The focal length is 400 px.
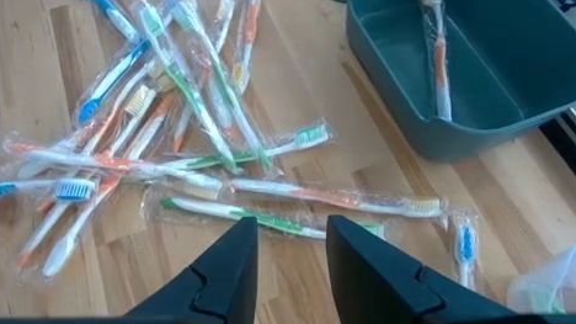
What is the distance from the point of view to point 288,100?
0.38m

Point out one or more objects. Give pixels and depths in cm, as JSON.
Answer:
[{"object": "teal bin", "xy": [492, 69], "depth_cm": 39.7}]

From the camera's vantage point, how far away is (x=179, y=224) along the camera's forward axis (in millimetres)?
323

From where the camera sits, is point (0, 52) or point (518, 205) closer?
point (518, 205)

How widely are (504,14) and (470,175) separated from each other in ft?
0.51

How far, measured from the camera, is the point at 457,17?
0.42 m

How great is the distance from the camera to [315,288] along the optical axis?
308 mm

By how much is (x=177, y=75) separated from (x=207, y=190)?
111mm

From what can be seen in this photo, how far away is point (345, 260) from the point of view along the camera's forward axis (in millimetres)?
88

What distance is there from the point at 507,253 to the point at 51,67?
449 mm

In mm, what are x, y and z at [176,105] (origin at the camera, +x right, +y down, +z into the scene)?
(-103, -52, 361)

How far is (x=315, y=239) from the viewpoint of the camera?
0.32 meters

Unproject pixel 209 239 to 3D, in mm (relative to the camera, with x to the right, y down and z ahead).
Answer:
(-64, 63, 319)

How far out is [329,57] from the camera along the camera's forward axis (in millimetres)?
405

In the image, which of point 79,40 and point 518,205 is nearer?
point 518,205

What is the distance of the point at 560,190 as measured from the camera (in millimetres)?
357

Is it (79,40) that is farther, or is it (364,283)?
(79,40)

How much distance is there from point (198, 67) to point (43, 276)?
8.75 inches
